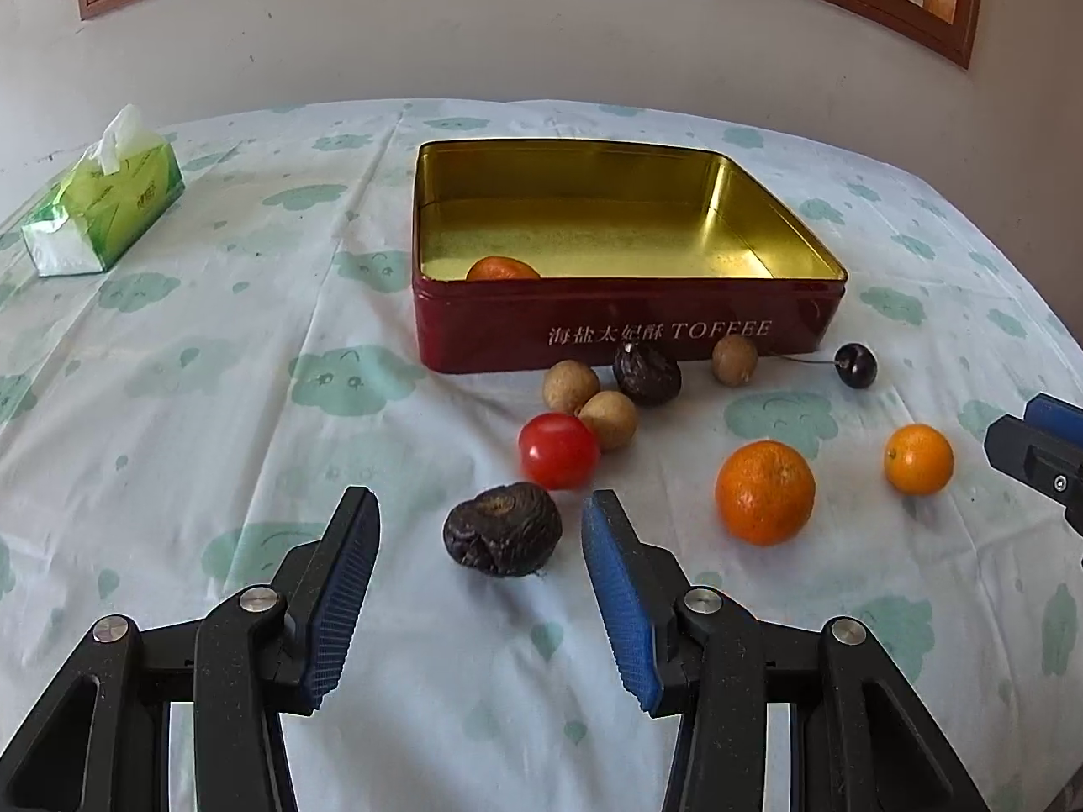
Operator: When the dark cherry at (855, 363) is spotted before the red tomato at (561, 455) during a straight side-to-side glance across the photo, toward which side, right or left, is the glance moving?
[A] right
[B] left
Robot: B
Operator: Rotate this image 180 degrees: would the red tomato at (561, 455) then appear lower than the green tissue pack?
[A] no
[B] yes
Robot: A
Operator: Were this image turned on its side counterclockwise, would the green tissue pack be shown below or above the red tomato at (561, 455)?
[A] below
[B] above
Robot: A
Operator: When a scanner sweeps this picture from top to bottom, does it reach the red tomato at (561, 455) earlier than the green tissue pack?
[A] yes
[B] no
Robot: B
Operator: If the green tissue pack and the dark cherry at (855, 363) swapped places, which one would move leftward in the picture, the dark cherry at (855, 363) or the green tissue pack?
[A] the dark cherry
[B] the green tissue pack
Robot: A
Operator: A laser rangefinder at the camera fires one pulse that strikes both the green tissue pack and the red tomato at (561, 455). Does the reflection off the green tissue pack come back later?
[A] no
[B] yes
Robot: B
